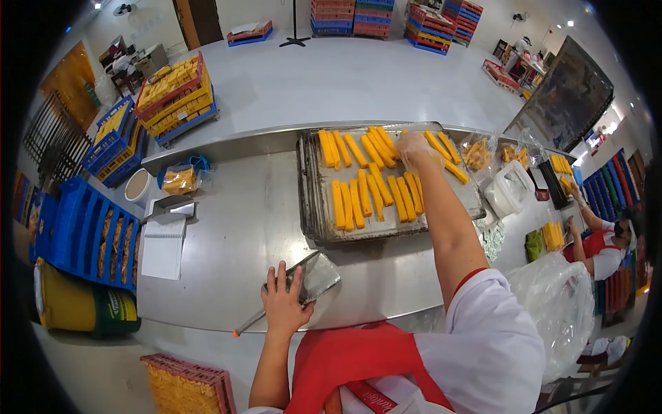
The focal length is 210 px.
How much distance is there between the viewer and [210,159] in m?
0.68

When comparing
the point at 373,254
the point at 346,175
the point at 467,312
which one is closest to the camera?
the point at 467,312

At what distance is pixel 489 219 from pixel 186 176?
1.13 m

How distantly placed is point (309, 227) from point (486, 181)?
76.1 centimetres

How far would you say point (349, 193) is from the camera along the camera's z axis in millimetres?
506

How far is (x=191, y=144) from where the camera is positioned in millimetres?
1737

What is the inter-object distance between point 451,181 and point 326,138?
1.271 ft

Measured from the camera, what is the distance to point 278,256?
1.913 ft

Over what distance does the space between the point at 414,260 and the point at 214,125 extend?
219.5cm

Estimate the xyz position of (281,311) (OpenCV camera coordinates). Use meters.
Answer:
(-0.119, 0.213, 0.414)

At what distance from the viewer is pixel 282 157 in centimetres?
70.8

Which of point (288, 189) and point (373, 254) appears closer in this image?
point (373, 254)

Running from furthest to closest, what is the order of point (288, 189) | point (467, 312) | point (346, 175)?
point (288, 189)
point (346, 175)
point (467, 312)

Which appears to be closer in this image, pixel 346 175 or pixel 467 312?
pixel 467 312

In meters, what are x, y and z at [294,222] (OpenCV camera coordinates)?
(-0.121, 0.028, 0.615)

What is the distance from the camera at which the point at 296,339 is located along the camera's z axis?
31.43 inches

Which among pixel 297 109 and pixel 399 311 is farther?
pixel 297 109

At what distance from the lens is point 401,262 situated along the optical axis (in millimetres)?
590

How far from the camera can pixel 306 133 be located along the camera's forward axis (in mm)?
613

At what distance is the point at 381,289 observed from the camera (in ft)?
1.88

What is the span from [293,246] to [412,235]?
34.9 cm

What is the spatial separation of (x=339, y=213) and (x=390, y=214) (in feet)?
0.42

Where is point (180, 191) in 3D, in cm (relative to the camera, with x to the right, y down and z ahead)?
(-54.8, -7.5, 59.5)
